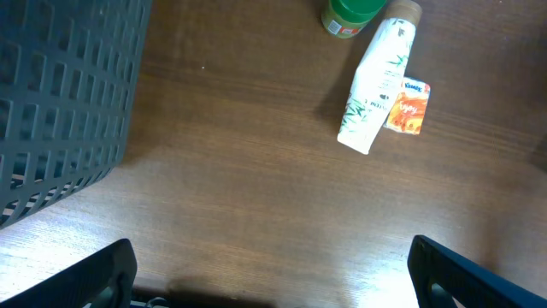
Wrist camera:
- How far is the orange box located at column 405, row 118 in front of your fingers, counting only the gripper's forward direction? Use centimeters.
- 31.2 cm
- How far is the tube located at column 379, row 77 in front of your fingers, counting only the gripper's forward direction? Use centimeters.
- 32.6 cm
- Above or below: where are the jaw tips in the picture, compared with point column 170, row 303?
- above
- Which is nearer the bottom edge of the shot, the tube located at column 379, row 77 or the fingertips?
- the fingertips
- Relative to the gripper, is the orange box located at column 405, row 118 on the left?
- no
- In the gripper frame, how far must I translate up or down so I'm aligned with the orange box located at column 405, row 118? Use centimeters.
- 5.7 cm down
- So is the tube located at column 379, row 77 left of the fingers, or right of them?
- right
